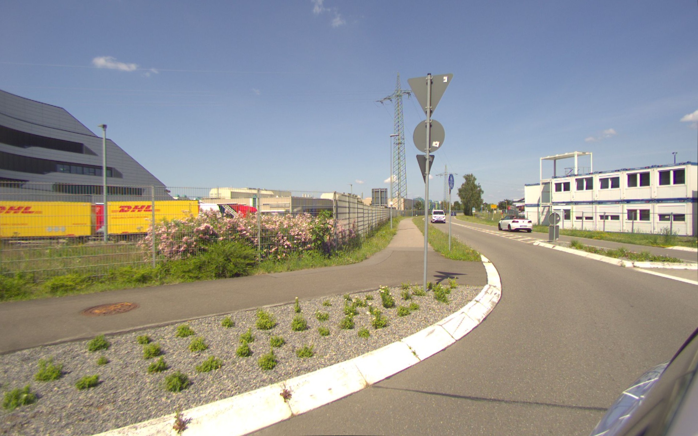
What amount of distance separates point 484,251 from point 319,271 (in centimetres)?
786

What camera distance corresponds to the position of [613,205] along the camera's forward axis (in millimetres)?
33079

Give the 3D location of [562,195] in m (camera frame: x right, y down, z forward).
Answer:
(23.00, -1.85, 38.02)

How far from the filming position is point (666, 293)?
6.79 m

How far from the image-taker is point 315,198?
1063cm

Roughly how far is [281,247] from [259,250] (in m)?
0.98

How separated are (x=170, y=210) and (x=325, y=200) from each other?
2916 centimetres

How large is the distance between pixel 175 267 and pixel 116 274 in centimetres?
112

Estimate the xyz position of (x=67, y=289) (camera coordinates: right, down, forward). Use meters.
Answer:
(-5.08, 1.33, 6.62)

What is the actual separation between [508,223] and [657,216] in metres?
11.8

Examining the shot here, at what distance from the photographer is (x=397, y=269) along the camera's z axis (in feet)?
30.4

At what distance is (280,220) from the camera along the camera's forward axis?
438 inches

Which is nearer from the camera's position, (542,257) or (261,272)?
(261,272)

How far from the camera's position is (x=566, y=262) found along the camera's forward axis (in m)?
11.0

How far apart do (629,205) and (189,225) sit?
36821 millimetres

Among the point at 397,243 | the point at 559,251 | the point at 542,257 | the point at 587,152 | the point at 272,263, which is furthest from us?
the point at 587,152

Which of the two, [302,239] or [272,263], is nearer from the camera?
[272,263]

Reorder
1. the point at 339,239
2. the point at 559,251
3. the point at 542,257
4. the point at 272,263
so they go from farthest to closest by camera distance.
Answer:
the point at 559,251, the point at 542,257, the point at 339,239, the point at 272,263

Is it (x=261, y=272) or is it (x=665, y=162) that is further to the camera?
(x=665, y=162)

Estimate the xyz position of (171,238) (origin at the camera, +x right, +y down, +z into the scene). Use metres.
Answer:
(-4.19, 0.58, 8.75)

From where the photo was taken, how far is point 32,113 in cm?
6573

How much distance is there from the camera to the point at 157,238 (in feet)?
30.1

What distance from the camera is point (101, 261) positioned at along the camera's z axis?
307 inches
